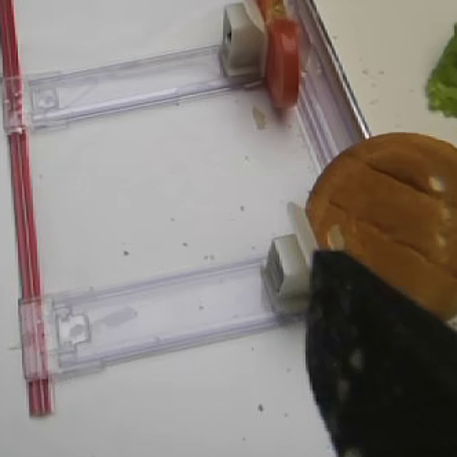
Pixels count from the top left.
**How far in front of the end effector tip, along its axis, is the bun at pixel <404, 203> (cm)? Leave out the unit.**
15.8

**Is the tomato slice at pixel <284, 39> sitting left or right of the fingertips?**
right

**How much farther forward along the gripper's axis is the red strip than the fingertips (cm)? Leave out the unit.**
22.4

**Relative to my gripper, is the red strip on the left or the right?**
left

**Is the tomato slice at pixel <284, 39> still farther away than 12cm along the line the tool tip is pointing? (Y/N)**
Y.

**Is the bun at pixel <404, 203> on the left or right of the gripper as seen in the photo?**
right

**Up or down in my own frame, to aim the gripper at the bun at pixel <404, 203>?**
down

